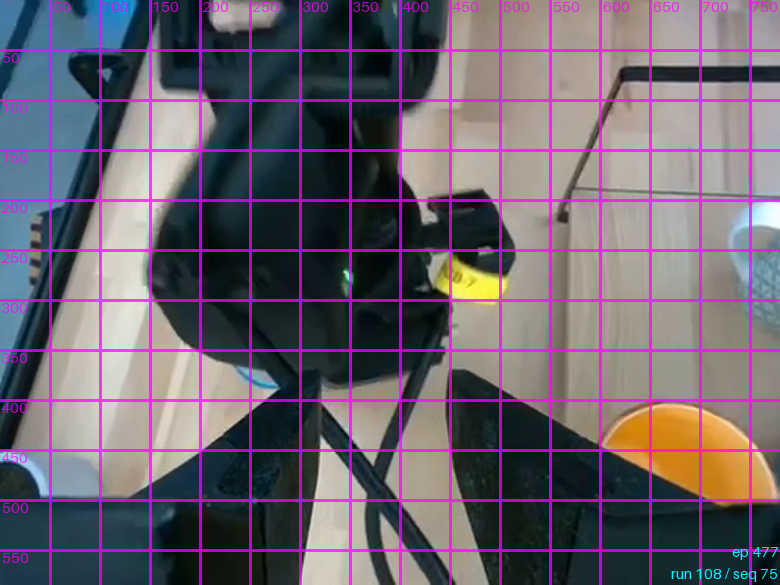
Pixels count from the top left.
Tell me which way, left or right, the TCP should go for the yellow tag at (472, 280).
right
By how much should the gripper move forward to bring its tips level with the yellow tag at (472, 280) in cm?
17.2cm
